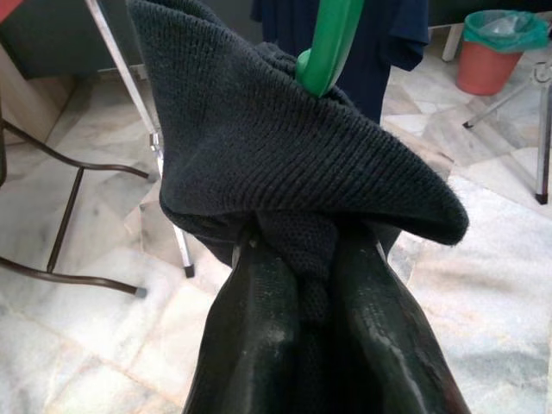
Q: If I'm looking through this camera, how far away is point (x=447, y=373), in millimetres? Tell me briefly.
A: The distance from the camera to point (x=447, y=373) is 55 millimetres.
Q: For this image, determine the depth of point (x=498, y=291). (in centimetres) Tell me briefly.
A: From where the picture was taken, point (x=498, y=291) is about 86.8 centimetres away.
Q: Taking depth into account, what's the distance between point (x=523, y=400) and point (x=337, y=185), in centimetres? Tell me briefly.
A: Measured in 3D, the distance from point (x=523, y=400) to point (x=337, y=185) is 90.5 centimetres.
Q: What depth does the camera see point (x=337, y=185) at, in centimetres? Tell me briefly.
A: Point (x=337, y=185) sits 6.1 centimetres from the camera.
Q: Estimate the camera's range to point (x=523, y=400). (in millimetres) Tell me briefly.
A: Point (x=523, y=400) lies at roughly 711 millimetres from the camera.
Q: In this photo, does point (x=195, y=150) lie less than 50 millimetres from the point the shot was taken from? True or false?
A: False
